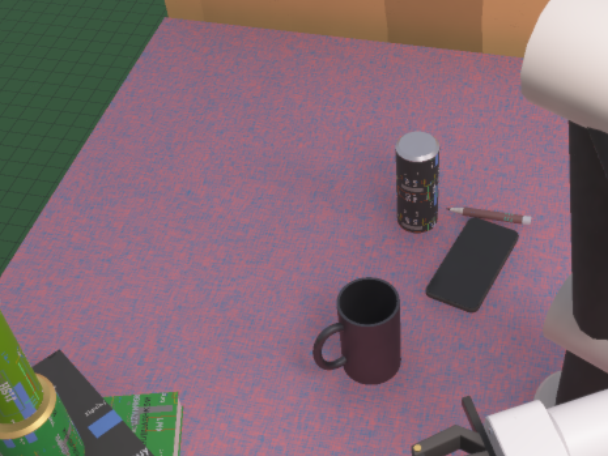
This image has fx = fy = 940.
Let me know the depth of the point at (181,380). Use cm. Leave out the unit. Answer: 108.5
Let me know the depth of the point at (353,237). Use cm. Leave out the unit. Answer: 121.5
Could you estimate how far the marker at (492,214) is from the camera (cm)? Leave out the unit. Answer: 120.6
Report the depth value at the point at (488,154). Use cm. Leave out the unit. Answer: 129.9
